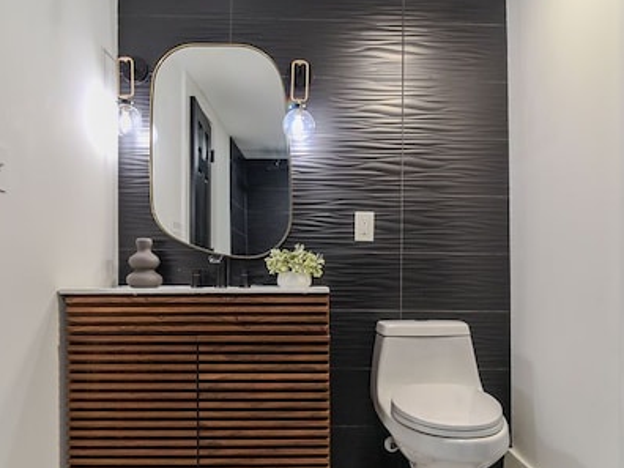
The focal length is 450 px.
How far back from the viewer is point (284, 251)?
1.97 m

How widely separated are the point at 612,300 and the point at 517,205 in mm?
784

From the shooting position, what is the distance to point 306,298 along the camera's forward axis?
5.25 feet

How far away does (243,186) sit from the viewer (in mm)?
2106

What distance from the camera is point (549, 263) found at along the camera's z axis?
5.38 feet

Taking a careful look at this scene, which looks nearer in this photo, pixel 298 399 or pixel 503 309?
pixel 298 399

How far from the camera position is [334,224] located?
81.1 inches

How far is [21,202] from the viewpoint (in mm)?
1478

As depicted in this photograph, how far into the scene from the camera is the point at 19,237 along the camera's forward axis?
4.79ft

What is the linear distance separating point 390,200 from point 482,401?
37.3 inches

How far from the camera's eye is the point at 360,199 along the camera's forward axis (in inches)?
81.0

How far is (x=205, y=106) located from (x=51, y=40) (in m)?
0.63

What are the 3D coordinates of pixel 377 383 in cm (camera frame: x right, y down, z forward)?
(27, 60, 175)

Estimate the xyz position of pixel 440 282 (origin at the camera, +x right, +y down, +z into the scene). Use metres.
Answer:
(0.59, 0.22, 2.00)

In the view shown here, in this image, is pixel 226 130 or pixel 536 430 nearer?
pixel 536 430

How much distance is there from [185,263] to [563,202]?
1.57 meters

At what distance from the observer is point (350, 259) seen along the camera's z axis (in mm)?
2036

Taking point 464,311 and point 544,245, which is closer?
point 544,245

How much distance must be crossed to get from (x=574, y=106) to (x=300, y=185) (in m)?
1.12

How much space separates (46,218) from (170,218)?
561 mm

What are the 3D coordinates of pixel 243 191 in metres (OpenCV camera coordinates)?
(-0.30, -0.18, 2.10)
